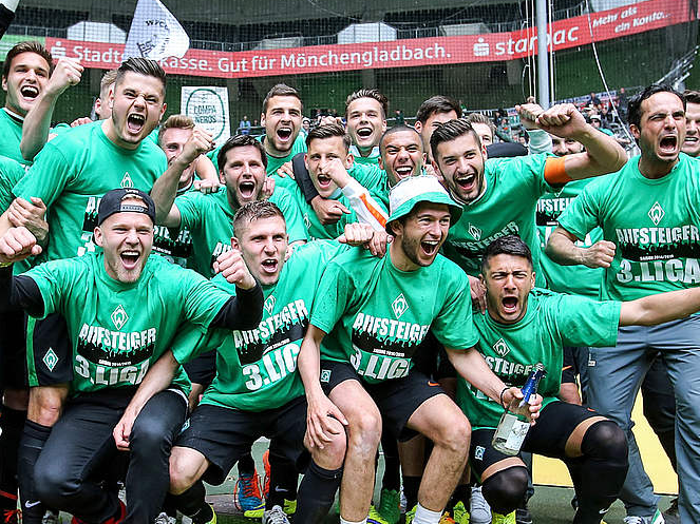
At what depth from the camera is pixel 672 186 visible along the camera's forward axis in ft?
12.5

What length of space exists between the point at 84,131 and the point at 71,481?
1561 mm

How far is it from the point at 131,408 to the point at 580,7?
7979 millimetres

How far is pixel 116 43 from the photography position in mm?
18238

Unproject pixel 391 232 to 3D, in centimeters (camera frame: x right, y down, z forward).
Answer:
(17, -13, 356)

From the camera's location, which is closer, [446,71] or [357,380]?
[357,380]

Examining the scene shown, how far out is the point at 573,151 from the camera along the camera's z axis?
5.93 meters

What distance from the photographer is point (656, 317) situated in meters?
3.50

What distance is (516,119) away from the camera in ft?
58.7

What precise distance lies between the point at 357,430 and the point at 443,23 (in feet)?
60.2

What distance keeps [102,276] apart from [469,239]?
1805 millimetres

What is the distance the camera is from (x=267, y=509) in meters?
3.95

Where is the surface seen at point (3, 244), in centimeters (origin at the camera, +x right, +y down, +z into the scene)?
(-117, -6, 263)

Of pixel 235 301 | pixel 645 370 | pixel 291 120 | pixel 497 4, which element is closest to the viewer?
pixel 235 301

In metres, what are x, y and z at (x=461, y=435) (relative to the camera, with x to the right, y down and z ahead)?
(0.44, 0.70, 3.40)

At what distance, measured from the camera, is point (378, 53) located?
20.4 m

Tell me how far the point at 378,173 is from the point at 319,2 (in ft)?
53.0

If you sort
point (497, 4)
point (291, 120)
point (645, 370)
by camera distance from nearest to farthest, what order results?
point (645, 370) < point (291, 120) < point (497, 4)

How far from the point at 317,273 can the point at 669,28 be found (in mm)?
7206

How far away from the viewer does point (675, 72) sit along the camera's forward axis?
342 inches

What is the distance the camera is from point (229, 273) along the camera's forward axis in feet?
9.47

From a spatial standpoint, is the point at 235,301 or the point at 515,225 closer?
the point at 235,301
